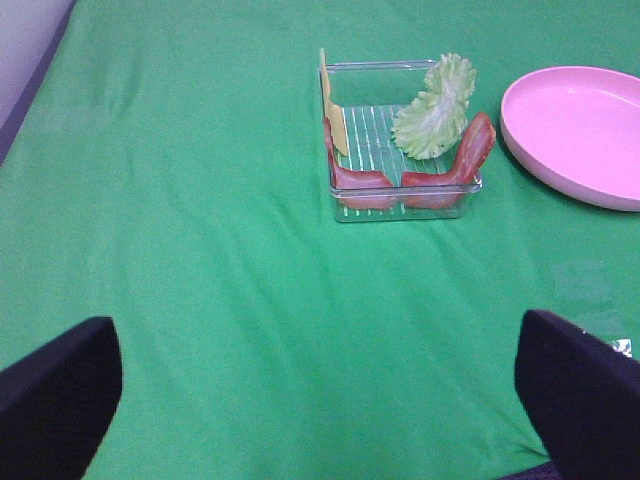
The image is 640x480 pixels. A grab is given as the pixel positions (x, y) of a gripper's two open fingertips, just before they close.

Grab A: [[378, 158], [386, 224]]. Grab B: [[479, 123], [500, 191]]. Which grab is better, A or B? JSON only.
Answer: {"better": "A", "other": "off_balance"}

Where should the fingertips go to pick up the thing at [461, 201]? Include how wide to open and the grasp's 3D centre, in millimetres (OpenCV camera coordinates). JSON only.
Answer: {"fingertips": [[312, 142], [339, 141]], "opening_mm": 28, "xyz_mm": [8, -78, 504]}

